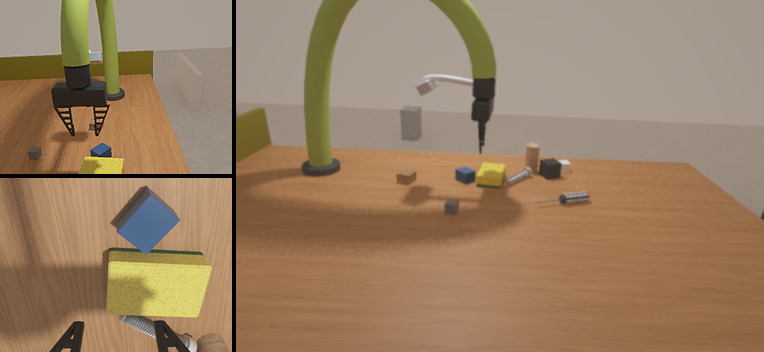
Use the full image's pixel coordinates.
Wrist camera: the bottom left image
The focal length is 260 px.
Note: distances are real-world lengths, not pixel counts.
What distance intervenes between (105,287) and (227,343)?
6.75 inches

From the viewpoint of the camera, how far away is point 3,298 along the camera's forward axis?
27.5cm

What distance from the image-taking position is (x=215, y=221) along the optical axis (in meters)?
0.234

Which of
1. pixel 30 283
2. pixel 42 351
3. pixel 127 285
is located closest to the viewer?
pixel 127 285

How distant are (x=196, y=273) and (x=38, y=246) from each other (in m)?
0.149

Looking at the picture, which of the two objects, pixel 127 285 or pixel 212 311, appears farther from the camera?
pixel 212 311

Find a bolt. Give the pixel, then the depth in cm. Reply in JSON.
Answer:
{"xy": [149, 330], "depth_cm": 27.5}

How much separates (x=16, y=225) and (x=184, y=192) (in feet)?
0.497

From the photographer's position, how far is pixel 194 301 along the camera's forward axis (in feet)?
0.793

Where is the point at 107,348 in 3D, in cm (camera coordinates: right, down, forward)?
(-1.0, 10.2, 31.4)

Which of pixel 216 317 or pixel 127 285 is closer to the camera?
pixel 127 285

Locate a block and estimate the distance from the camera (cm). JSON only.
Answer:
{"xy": [146, 221], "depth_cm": 20.3}

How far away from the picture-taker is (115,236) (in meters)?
0.240

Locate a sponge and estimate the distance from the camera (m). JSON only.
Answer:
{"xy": [156, 282], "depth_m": 0.231}

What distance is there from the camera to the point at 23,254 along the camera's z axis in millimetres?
250

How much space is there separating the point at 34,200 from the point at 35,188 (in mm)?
11

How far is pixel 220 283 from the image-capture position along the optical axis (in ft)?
0.880

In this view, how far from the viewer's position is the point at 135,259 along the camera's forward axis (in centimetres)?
22.7

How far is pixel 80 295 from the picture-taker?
274mm

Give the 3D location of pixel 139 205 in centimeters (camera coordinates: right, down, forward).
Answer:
(1.9, -4.6, 19.9)
